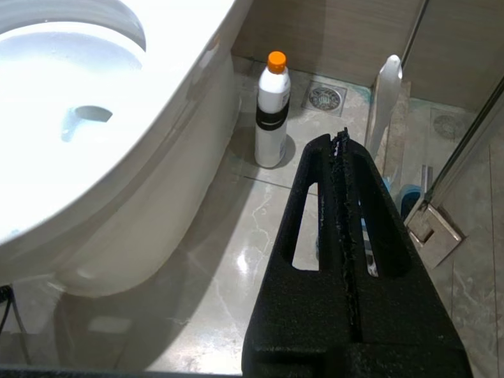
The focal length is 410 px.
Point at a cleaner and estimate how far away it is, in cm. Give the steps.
Location: (272, 110)
Edge pixels: (255, 108), (288, 110)
Apparent span = sqrt((288 - 255)**2 + (110 - 108)**2) = 33 px
Physical span ~ 6.3 cm
Distance from the camera = focal length * physical span / apparent span = 410 * 6.3 / 33 = 78.3 cm
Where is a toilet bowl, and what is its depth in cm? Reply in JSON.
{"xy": [6, 124], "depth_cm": 57.8}
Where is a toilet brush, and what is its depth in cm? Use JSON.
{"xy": [385, 99], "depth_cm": 49.4}
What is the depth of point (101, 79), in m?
0.642
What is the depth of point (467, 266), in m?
0.786
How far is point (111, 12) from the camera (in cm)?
57.0
